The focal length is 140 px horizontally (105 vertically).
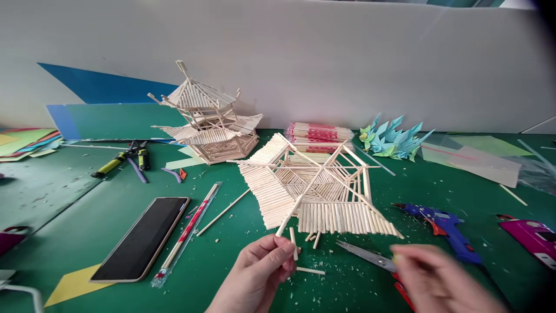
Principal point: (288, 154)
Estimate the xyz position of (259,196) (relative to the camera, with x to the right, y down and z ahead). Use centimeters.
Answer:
(-4.5, 8.6, 21.2)

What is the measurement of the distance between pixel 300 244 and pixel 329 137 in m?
0.380

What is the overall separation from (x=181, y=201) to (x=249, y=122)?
0.308 metres

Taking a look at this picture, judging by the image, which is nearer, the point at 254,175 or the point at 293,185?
the point at 254,175

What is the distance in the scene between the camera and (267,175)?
0.240 meters

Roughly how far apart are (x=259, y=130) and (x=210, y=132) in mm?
247

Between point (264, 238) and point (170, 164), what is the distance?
0.403 m

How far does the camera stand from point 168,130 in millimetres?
351

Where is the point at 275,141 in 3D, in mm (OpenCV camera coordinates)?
(-33, -41, 327)

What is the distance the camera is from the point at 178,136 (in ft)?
1.127

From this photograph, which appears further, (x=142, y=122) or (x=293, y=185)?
(x=142, y=122)

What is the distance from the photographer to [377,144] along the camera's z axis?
1.522 feet

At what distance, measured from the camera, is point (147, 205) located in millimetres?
302

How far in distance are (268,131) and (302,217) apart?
46.9cm

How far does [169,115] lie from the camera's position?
1.666ft

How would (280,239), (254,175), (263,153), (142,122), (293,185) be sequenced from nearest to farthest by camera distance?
1. (280,239)
2. (254,175)
3. (263,153)
4. (293,185)
5. (142,122)

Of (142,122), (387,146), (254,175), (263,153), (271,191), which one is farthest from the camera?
(142,122)

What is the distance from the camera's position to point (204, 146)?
1.528 ft

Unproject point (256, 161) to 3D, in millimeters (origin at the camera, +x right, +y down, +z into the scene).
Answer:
(-66, 17, 275)

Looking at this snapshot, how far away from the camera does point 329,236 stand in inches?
10.54

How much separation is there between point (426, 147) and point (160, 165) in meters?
0.900

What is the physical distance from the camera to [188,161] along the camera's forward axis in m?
0.417
